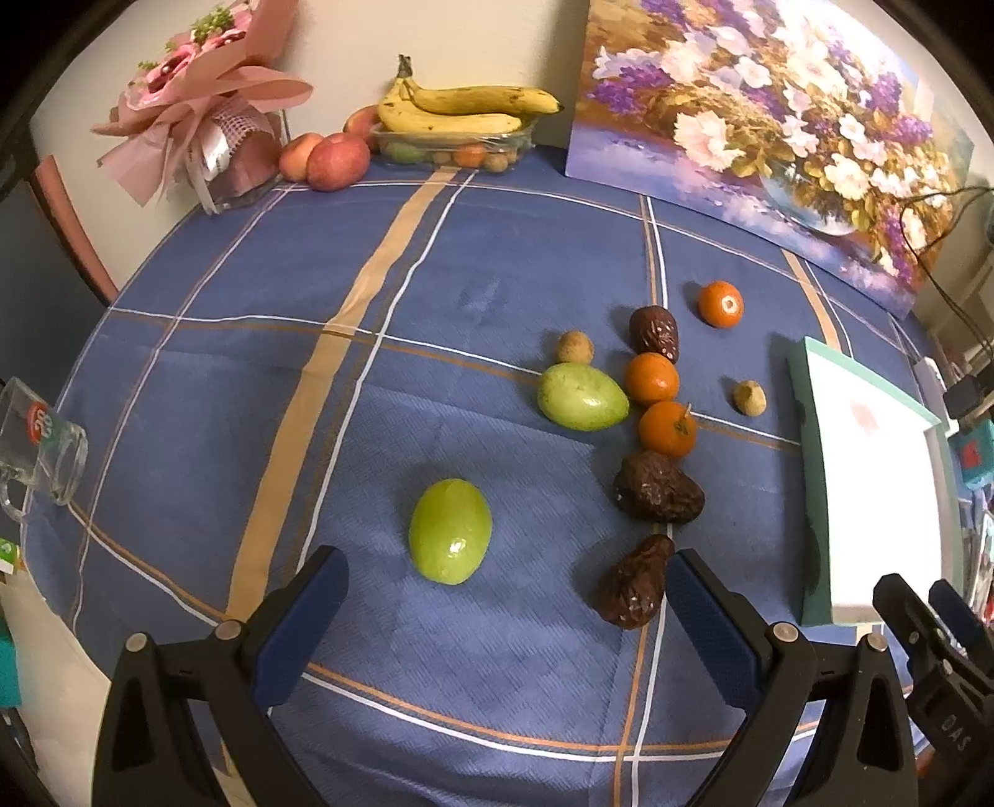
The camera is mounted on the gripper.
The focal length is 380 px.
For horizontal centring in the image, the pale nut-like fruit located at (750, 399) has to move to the left.
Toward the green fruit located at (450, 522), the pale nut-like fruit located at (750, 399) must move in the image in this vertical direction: down.
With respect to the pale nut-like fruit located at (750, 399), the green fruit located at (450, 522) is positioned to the left in the frame.
